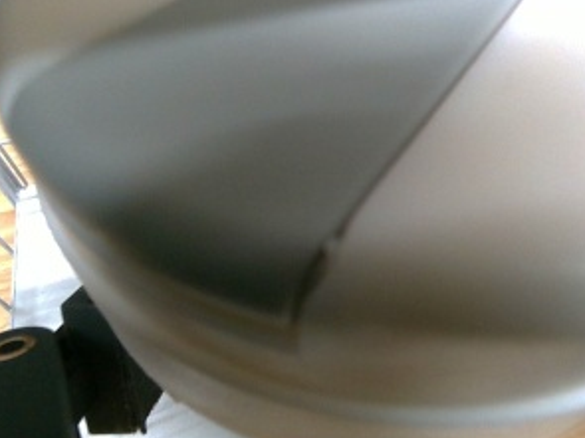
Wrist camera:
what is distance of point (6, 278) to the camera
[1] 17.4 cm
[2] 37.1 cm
[1] 17.4 cm

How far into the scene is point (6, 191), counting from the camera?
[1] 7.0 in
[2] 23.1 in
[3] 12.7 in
[1] 7.0 in

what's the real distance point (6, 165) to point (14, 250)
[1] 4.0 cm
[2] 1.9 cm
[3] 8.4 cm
[1] 4.0 cm

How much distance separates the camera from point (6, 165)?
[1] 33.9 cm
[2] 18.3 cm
[2] 18.3 cm

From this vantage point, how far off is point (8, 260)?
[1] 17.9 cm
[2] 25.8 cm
[1] 17.9 cm

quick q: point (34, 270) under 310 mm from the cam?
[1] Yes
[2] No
[1] Yes

